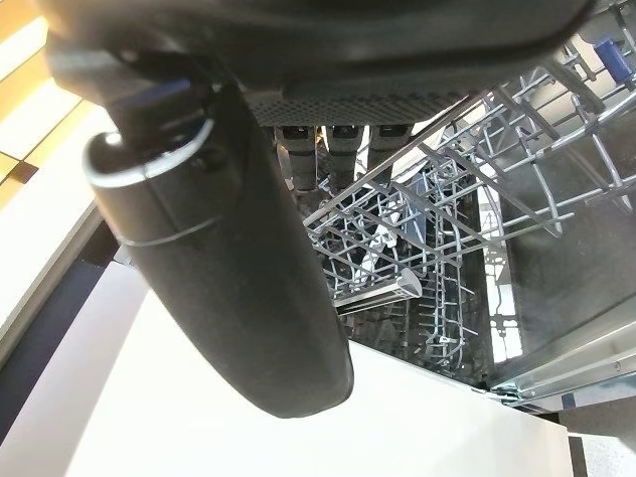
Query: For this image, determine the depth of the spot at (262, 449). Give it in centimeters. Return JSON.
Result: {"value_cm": 26.8}
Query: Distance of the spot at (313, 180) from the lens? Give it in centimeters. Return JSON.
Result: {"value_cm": 17.5}
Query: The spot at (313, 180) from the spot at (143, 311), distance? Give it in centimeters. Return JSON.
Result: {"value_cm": 18.1}
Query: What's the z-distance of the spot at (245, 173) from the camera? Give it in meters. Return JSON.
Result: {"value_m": 0.054}
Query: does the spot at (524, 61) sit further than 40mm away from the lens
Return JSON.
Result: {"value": true}
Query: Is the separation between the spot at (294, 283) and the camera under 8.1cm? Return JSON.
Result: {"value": true}
